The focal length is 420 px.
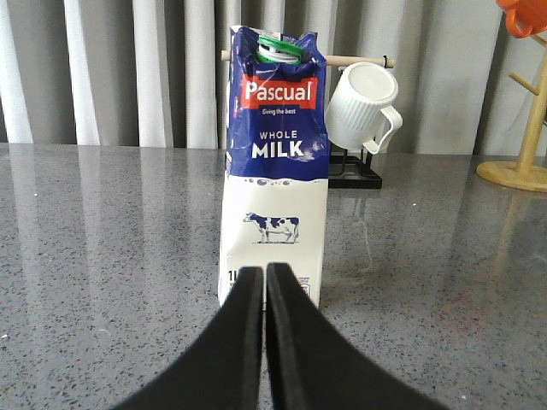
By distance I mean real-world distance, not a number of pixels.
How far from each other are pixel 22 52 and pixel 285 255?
0.611 metres

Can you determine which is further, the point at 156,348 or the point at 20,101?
the point at 20,101

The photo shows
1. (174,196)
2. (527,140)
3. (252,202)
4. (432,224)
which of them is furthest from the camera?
(527,140)

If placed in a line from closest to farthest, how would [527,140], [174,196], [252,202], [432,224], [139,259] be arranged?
[252,202] → [139,259] → [432,224] → [174,196] → [527,140]

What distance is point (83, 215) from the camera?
458 millimetres

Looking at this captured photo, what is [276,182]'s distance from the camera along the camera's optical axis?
269 mm

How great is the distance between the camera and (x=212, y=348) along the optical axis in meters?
0.074

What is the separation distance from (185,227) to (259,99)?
23.2 centimetres

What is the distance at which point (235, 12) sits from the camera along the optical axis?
685mm

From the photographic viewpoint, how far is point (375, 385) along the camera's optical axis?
0.207 ft

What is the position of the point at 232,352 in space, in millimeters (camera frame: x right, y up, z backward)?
(-7, -29, -72)

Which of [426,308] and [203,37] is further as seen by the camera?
[203,37]

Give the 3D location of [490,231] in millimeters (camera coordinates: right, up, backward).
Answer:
(248, -52, -485)

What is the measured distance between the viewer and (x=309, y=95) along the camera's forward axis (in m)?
0.268

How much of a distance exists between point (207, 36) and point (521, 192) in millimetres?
547

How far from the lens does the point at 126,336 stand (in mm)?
283

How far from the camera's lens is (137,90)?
29.89 inches

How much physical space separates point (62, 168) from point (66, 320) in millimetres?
371

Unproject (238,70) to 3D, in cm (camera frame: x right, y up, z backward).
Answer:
(-2.1, 7.0, -25.4)

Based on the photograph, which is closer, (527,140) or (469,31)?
(527,140)

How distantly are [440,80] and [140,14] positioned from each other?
0.538 metres

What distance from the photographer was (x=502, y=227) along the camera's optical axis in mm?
498

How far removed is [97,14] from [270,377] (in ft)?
2.341
